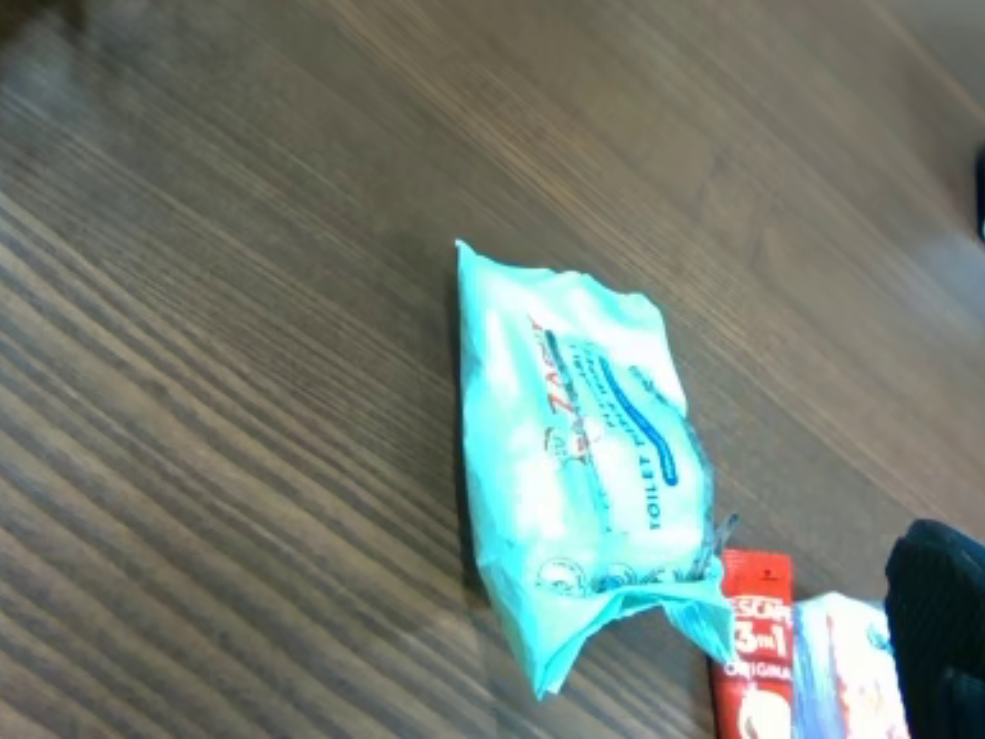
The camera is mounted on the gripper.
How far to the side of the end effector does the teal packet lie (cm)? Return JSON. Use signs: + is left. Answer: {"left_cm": -3.0}
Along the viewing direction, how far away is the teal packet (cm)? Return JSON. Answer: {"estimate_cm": 21.3}
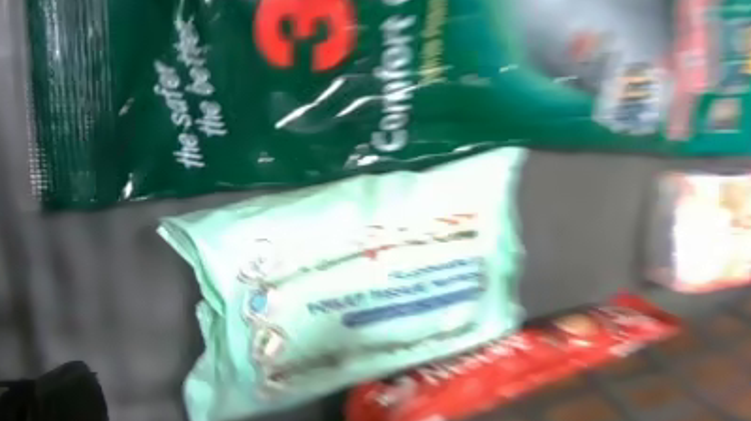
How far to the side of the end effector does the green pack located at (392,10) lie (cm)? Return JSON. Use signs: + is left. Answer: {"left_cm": 1.9}
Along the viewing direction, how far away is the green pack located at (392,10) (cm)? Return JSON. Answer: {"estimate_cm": 20.2}
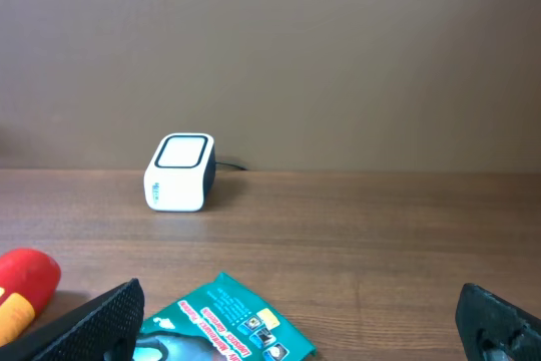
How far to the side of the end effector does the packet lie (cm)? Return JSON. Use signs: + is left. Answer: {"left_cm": 6.7}
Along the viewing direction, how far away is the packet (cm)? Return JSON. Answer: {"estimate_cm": 27.8}
